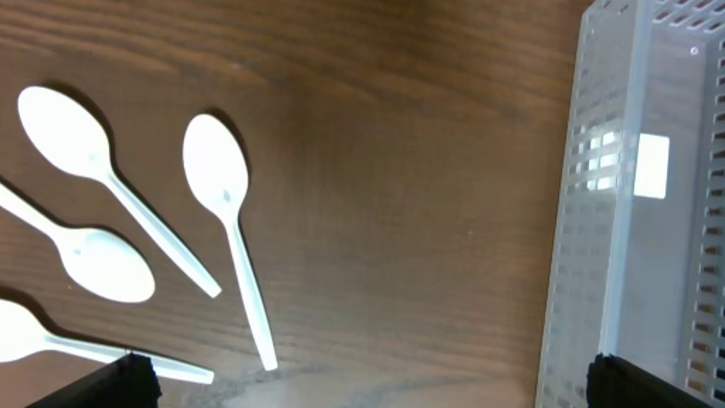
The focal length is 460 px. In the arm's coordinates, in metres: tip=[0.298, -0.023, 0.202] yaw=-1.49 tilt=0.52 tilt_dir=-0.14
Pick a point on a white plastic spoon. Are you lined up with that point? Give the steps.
White plastic spoon: pixel (214, 159)
Going straight down, the gripper lands at: (326, 283)
Gap right in the image ≈ -0.073 m
Gap up in the image ≈ 0.080 m
Image right, in the arm's axes = (cos(yaw), sin(yaw)) = (cos(-1.49), sin(-1.49)) = (0.081, -0.997)
Image up, in the arm's axes = (-sin(yaw), cos(yaw)) = (0.997, 0.081)
Move = gap right × image right + gap up × image up = -0.073 × (0.081, -0.997) + 0.080 × (0.997, 0.081) = (0.074, 0.079) m
New position = tip + move = (0.298, -0.023) + (0.074, 0.079) = (0.372, 0.056) m
Distance to move = √(0.074² + 0.079²) = 0.108 m
Lined up (within 0.02 m)? 0.108 ≥ 0.02, so no
